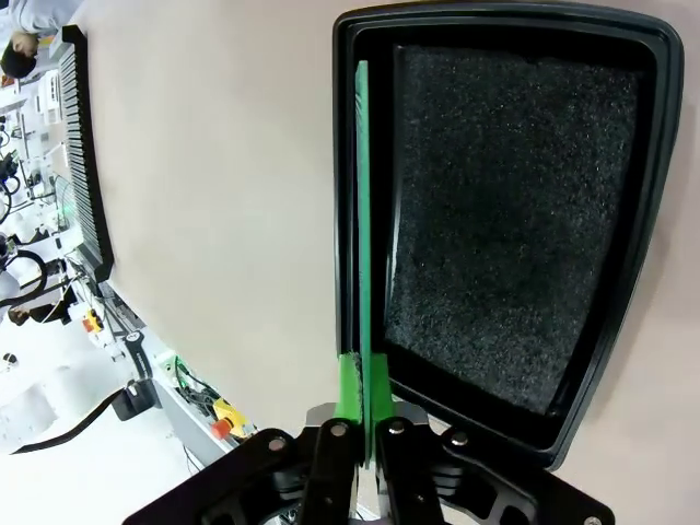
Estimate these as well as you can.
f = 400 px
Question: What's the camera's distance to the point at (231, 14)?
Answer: 23.1 centimetres.

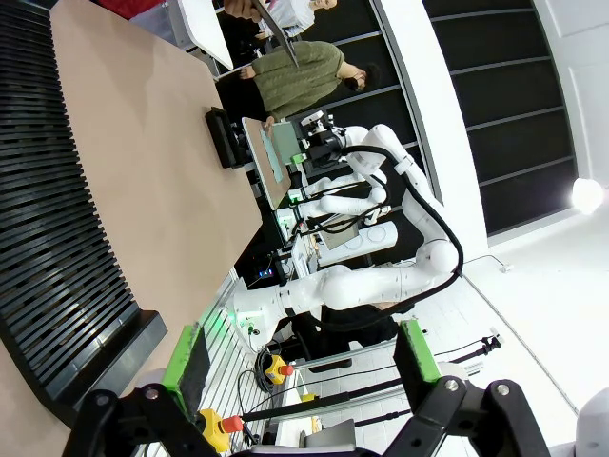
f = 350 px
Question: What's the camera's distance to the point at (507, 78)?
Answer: 421.5 centimetres.

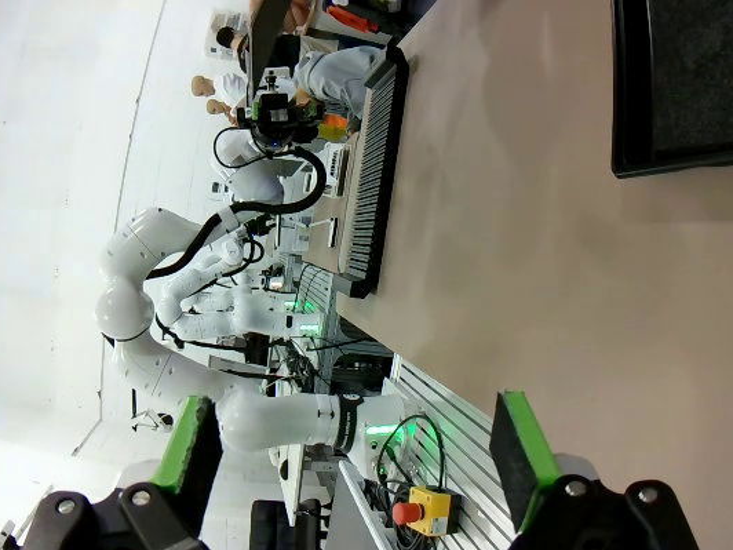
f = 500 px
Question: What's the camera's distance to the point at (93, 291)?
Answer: 464.4 centimetres.

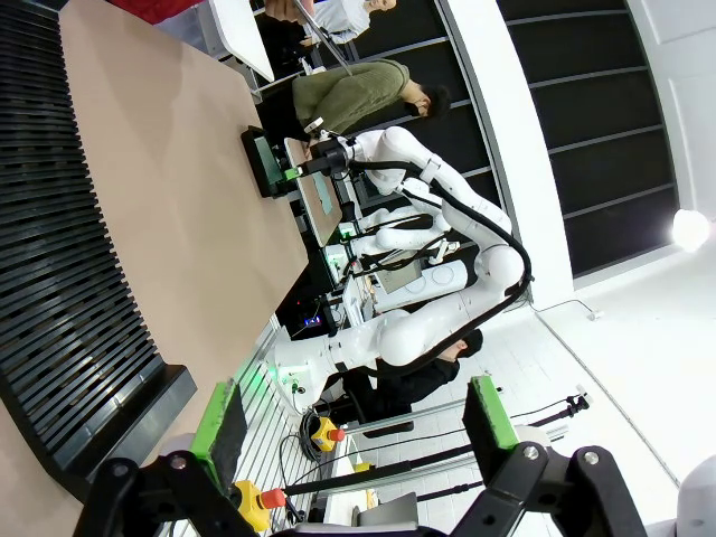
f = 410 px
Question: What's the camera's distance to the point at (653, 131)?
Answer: 429.9 centimetres.

